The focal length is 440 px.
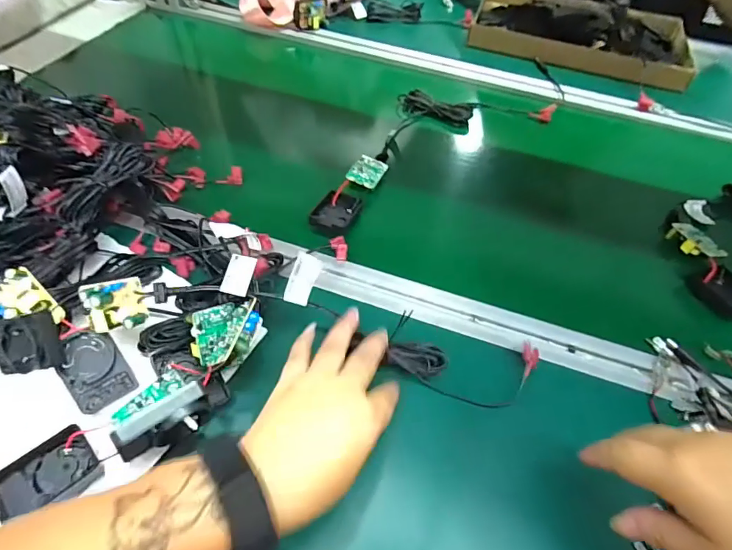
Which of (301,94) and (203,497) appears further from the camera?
(301,94)

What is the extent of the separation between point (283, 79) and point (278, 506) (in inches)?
46.86

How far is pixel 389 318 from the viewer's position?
41.3 cm

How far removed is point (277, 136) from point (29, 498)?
117.6cm

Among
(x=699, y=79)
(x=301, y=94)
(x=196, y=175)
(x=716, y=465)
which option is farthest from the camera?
(x=301, y=94)

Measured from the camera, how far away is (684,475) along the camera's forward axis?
20.8 centimetres

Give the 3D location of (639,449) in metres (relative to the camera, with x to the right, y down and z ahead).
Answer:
(0.146, 0.093, 0.236)

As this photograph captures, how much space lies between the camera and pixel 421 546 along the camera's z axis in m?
0.298

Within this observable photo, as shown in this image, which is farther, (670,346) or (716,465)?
(670,346)

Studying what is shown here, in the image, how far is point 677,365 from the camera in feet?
1.266

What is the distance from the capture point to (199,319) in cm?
33.0

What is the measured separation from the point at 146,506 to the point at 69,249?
27.0cm

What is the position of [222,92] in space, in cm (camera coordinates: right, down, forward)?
(-39.0, -49.6, 120.3)

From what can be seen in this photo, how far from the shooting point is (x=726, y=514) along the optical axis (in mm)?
190

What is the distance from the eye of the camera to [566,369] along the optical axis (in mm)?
383

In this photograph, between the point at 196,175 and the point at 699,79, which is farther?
the point at 699,79

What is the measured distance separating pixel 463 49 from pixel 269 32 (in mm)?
330

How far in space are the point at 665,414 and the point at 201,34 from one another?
1179mm

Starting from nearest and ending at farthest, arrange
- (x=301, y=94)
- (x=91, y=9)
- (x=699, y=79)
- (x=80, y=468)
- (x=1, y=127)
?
(x=80, y=468) < (x=1, y=127) < (x=91, y=9) < (x=699, y=79) < (x=301, y=94)

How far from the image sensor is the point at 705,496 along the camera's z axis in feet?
0.648

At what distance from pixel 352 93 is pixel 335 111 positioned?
0.288ft

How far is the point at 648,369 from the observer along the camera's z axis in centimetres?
38.5

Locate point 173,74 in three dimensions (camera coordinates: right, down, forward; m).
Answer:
(-0.364, -0.379, 0.835)
